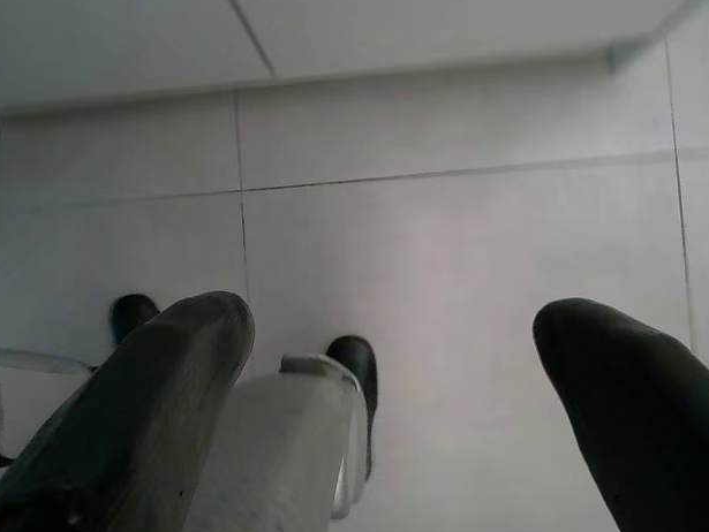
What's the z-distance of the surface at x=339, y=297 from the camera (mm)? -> 581 mm
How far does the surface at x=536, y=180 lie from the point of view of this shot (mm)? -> 562 mm
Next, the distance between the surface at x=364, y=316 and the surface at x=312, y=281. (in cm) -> 7.8 cm
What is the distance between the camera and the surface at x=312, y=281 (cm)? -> 58.5 cm
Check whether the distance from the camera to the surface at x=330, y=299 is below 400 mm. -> no
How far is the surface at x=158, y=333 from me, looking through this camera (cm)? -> 7.6 cm
